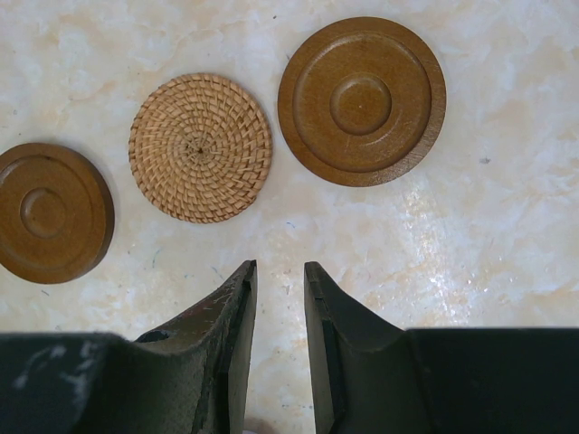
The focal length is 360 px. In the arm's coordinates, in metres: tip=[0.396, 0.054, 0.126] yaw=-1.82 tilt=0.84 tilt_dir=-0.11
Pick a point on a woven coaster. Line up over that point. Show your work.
Woven coaster: pixel (200, 142)
Where the gripper would land: (304, 241)
Gap right in the image ≈ -0.075 m
Gap up in the image ≈ 0.070 m
Image right, in the arm's axes = (cos(yaw), sin(yaw)) = (cos(-1.82), sin(-1.82)) = (-0.247, -0.969)
Image up, in the arm's axes = (-sin(yaw), cos(yaw)) = (0.969, -0.247)
Move = gap right × image right + gap up × image up = -0.075 × (-0.247, -0.969) + 0.070 × (0.969, -0.247) = (0.086, 0.055) m
Goal = tip + move = (0.396, 0.054) + (0.086, 0.055) = (0.482, 0.109) m
Distance to move = √(0.086² + 0.055²) = 0.102 m
Lined up before the move (within 0.02 m)? 0.102 ≥ 0.02, so no
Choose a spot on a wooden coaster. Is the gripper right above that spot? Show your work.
Wooden coaster: pixel (363, 95)
Where the gripper would land: (304, 241)
Gap right in the image ≈ 0.039 m
Gap up in the image ≈ 0.100 m
Image right, in the arm's axes = (cos(yaw), sin(yaw)) = (cos(-1.82), sin(-1.82)) = (-0.247, -0.969)
Image up, in the arm's axes = (-sin(yaw), cos(yaw)) = (0.969, -0.247)
Move = gap right × image right + gap up × image up = 0.039 × (-0.247, -0.969) + 0.100 × (0.969, -0.247) = (0.087, -0.062) m
Goal = tip + move = (0.396, 0.054) + (0.087, -0.062) = (0.483, -0.008) m
Distance to move = √(0.087² + (-0.062)²) = 0.107 m
Lined up (within 0.02 m)? 0.107 ≥ 0.02, so no
